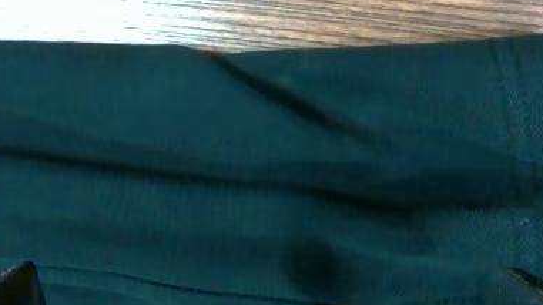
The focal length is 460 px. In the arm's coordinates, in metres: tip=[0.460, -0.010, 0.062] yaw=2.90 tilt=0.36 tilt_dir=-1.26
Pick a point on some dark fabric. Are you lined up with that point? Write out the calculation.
Dark fabric: at (268, 205)
Going straight down, the gripper lands at: (313, 193)
Error right in the picture ≈ -0.016 m
Error up in the picture ≈ -0.005 m
Picture right, in the arm's axes = (cos(yaw), sin(yaw)) = (cos(2.90), sin(2.90)) = (-0.971, 0.239)
Picture up, in the arm's axes = (-sin(yaw), cos(yaw)) = (-0.239, -0.971)
Move = error right × picture right + error up × picture up = -0.016 × (-0.971, 0.239) + (-0.005) × (-0.239, -0.971) = (0.017, 0.001) m
Goal = tip + move = (0.460, -0.010) + (0.017, 0.001) = (0.477, -0.009) m
Distance to move = √(0.017² + 0.001²) = 0.017 m
Lined up (within 0.02 m)? 0.017 < 0.02, so yes
